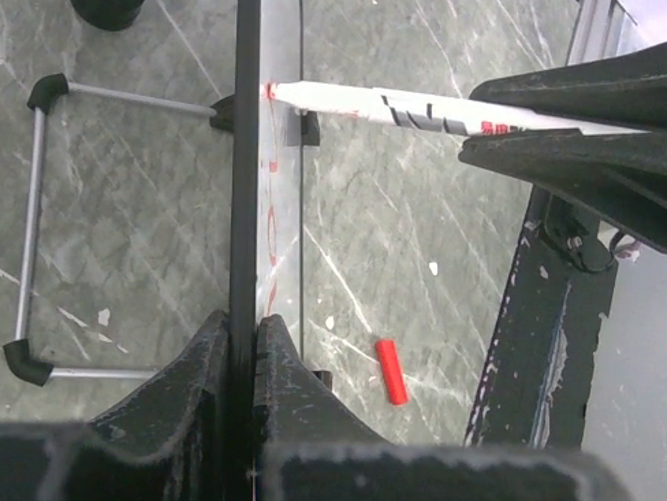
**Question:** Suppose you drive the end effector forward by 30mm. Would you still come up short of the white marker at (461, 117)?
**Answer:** Yes.

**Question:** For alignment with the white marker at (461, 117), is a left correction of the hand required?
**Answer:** No.

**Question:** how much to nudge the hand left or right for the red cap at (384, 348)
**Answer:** Right 77mm.

